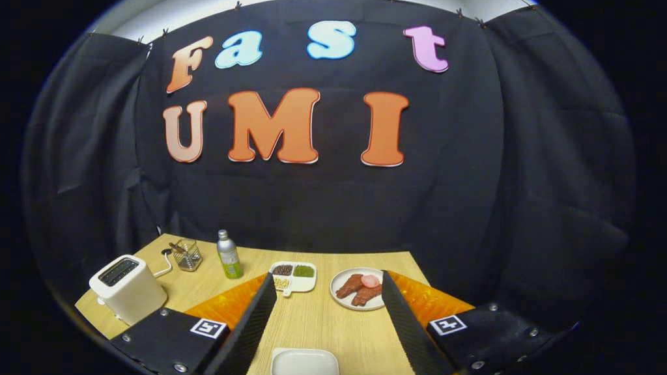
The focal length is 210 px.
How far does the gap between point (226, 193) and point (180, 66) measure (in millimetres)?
793

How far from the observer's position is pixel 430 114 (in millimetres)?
692

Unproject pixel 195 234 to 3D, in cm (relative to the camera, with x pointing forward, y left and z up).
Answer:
(94.7, 74.0, -28.6)

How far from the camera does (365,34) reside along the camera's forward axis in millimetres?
603

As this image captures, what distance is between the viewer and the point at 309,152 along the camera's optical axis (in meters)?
0.750

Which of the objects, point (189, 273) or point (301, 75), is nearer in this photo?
point (189, 273)

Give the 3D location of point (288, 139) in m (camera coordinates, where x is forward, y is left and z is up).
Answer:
(0.739, 0.160, 0.198)

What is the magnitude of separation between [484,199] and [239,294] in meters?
0.975

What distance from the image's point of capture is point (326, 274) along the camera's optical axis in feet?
2.191

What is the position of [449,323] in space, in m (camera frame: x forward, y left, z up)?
(0.065, -0.052, -0.069)

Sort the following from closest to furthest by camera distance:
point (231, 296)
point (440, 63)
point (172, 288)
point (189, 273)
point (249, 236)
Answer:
point (231, 296) < point (172, 288) < point (189, 273) < point (440, 63) < point (249, 236)

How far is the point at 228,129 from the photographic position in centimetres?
74.4

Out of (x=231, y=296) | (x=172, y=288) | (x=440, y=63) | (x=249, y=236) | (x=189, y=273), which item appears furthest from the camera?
(x=249, y=236)

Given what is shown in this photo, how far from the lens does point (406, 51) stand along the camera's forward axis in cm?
61.5

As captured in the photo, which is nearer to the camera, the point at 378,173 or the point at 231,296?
the point at 231,296

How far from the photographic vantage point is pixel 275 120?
72.0 centimetres

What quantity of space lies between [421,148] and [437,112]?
6.87 inches

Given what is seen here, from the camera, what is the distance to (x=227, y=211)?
2.796ft

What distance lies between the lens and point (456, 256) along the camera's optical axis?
84.9 centimetres

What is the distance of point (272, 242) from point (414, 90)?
907mm

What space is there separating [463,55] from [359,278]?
107.8 centimetres

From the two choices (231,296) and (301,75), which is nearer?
(231,296)

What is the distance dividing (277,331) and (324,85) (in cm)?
87.5
